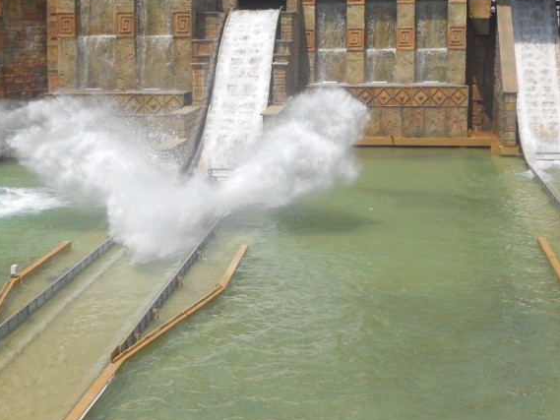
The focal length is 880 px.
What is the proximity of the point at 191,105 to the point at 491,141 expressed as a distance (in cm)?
776

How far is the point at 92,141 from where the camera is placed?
1854 centimetres

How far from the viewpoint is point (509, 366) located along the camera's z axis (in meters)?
8.77

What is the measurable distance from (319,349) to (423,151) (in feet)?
44.8

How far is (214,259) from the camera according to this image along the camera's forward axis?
12597 millimetres

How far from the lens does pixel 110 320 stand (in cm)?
1015

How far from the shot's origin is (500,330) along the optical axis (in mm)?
9713

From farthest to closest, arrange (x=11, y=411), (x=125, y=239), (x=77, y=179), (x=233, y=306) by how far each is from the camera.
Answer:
(x=77, y=179) → (x=125, y=239) → (x=233, y=306) → (x=11, y=411)

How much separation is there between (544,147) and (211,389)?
1481 cm

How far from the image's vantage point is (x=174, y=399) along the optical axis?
314 inches

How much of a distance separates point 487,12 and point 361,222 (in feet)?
36.7

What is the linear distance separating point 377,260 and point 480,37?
554 inches

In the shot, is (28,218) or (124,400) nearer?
(124,400)

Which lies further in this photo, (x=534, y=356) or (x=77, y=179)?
(x=77, y=179)

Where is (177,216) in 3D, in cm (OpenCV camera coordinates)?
(-169, 11, 1453)

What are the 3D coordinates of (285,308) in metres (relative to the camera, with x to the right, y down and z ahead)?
(0.06, 1.14, 10.41)

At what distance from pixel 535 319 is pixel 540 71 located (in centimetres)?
1404

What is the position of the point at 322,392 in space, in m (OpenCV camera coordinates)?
(0.37, 1.64, 8.12)

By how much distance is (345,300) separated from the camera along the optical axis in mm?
10650

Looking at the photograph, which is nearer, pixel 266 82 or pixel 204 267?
pixel 204 267

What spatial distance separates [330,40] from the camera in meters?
23.6

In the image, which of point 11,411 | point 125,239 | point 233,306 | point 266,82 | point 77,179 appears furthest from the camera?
point 266,82

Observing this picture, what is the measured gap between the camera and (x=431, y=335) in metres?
9.51
